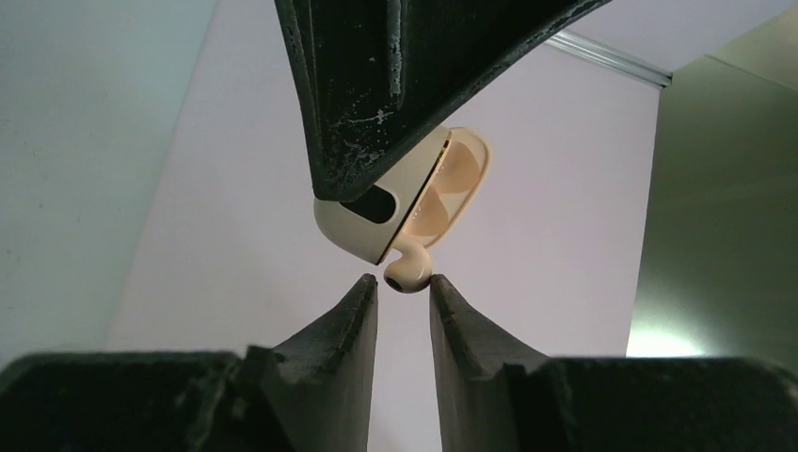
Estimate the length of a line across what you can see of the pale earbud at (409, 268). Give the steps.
Physical size ≈ 1.9 cm
Endpoints: (402, 292), (417, 242)
Size in the image = √((417 - 402)² + (292 - 242)²) = 52 px
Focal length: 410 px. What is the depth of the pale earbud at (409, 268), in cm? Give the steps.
Depth = focal length × physical size / size in the image = 410 × 1.9 / 52 = 15.0 cm
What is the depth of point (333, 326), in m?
0.094
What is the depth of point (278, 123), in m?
0.721
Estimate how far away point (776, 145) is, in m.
1.170
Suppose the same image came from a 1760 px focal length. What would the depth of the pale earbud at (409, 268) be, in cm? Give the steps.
Depth = focal length × physical size / size in the image = 1760 × 1.9 / 52 = 64.3 cm
